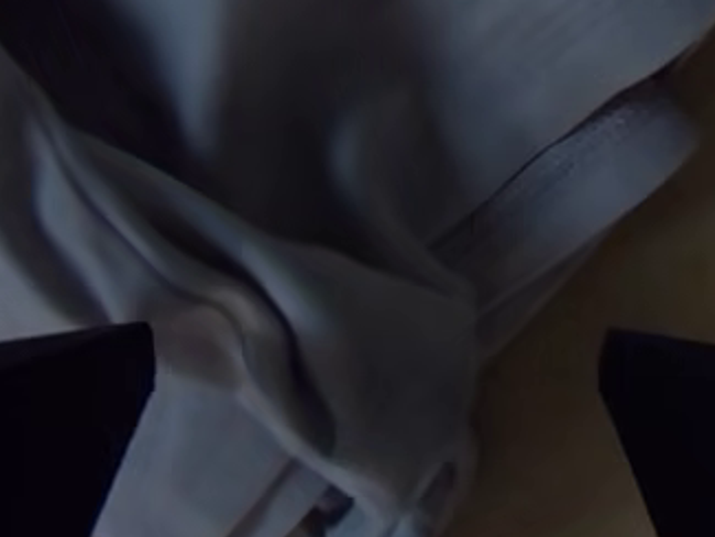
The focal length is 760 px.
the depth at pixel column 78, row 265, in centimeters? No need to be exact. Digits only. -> 13
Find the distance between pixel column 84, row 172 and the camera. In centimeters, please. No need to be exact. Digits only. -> 12
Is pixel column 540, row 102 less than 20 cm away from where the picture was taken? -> Yes.
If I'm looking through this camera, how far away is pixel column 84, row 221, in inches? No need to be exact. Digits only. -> 5
